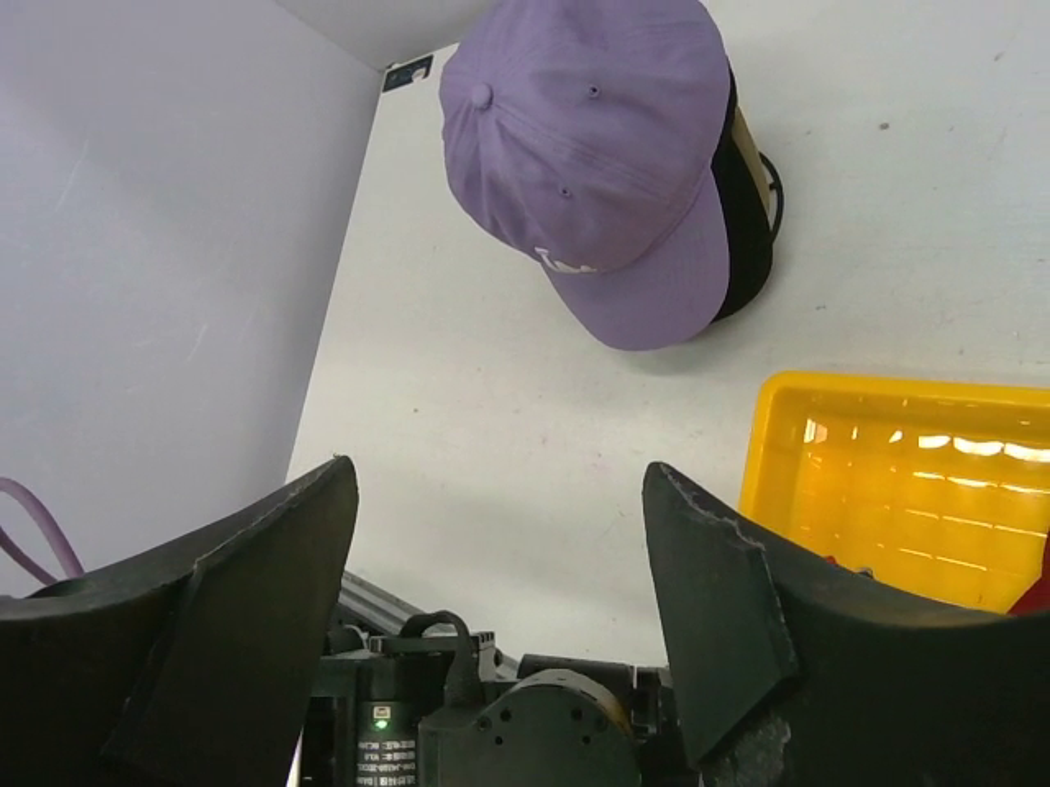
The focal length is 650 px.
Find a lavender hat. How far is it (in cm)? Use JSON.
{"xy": [584, 105], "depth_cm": 35.8}
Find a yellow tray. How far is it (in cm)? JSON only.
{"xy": [913, 482], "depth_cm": 41.4}
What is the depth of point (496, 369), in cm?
68.5
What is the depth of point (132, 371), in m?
0.801
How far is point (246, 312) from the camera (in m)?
0.900
